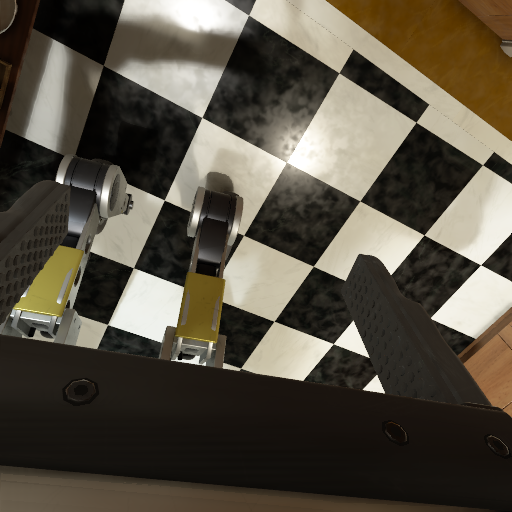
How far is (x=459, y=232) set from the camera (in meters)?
1.353

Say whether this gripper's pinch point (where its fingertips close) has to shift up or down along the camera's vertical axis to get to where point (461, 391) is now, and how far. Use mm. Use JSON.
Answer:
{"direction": "down", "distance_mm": 40}

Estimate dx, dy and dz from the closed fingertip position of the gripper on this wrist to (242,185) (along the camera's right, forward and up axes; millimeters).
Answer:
(-28, 1056, 214)

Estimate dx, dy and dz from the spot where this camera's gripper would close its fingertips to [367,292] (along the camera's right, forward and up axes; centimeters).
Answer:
(5.6, -0.7, -1.9)

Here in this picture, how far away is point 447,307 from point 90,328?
1374 mm

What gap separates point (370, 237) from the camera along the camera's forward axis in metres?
1.337

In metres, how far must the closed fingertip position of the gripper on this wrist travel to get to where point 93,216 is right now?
0.590

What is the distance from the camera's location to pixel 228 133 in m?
1.123

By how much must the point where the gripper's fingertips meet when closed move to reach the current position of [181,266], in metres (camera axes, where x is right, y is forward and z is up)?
(-0.243, 1.191, -0.041)

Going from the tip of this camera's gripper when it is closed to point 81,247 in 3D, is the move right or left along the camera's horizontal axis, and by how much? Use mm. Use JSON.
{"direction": "left", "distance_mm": 271}

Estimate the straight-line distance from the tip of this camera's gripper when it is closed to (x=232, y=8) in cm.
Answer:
102.0

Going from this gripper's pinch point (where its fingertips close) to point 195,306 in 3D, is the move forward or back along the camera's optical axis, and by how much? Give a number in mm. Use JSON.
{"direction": "forward", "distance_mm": 491}

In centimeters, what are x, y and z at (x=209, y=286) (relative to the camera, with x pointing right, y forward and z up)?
(-8.0, 66.6, -5.2)

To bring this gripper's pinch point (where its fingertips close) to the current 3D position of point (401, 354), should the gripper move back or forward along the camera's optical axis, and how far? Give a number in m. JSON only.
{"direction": "back", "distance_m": 0.035}

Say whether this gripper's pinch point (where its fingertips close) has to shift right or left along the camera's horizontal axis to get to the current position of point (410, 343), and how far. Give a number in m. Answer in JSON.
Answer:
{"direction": "right", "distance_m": 0.060}

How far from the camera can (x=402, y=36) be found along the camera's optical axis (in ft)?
3.367

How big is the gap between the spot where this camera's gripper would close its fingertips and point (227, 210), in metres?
0.583

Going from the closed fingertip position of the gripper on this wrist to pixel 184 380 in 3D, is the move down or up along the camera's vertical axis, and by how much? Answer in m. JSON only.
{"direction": "down", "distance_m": 0.025}

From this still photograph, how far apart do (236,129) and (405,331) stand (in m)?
1.078

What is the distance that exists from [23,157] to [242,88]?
2.155 feet
